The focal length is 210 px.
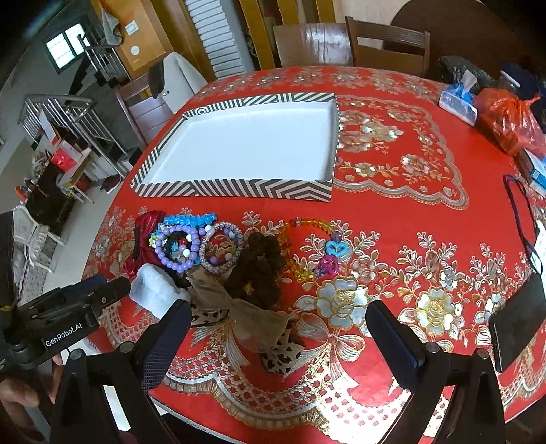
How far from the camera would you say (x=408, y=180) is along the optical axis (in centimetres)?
22.7

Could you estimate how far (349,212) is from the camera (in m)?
0.224

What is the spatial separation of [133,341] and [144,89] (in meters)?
1.066

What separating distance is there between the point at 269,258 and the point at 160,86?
3.286 feet

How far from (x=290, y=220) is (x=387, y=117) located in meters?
0.282

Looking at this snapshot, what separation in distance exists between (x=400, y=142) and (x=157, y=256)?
385 millimetres

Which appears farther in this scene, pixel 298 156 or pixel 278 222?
pixel 298 156

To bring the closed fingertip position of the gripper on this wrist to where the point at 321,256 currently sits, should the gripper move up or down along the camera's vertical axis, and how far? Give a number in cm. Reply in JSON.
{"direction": "up", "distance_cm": 2.3}

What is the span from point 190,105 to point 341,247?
576 mm

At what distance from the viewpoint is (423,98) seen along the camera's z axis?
0.317 metres

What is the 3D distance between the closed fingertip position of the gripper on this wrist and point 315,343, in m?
0.078

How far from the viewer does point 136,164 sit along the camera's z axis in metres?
0.393

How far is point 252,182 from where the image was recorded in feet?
0.745

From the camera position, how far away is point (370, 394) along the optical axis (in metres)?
0.139

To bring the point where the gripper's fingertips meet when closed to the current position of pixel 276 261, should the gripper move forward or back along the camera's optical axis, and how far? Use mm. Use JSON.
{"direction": "forward", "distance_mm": 70}

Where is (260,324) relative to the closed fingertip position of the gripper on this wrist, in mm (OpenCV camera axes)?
(-13, 28, 27)

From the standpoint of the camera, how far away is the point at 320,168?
258mm

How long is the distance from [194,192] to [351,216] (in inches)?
8.15

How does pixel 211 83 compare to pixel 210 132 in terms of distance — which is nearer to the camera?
pixel 210 132

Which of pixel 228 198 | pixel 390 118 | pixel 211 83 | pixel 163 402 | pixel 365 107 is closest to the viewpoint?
pixel 163 402

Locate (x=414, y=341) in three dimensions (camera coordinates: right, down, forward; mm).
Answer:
(58, 41, 66)

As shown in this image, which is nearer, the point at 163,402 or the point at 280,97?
the point at 163,402

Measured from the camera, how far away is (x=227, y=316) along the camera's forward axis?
20.0 centimetres

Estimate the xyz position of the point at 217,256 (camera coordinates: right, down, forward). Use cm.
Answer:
(-6.5, 1.6, 23.2)

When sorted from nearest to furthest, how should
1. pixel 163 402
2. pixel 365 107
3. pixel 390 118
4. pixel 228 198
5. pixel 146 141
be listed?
pixel 163 402, pixel 228 198, pixel 390 118, pixel 365 107, pixel 146 141

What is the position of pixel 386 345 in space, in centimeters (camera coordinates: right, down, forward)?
(5.2, 4.9, 8.1)

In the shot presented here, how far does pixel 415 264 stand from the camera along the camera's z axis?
18.3 centimetres
